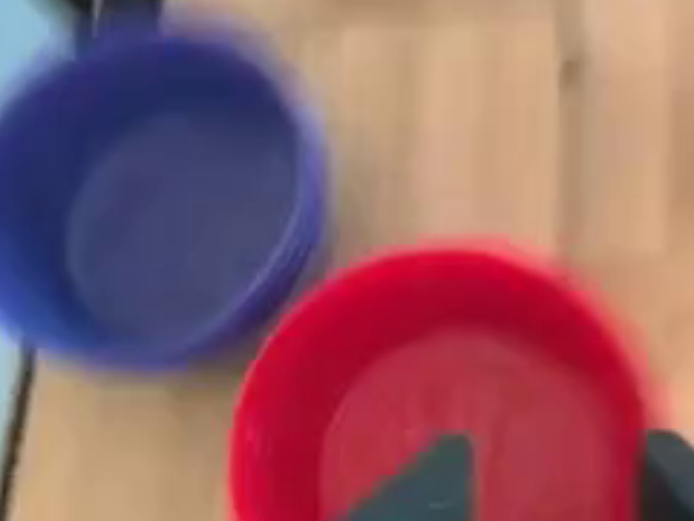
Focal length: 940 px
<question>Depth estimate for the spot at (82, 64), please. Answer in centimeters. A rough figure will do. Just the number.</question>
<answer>34</answer>
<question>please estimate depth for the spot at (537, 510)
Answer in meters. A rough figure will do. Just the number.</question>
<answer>0.28</answer>
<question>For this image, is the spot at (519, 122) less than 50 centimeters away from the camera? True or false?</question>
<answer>True.</answer>
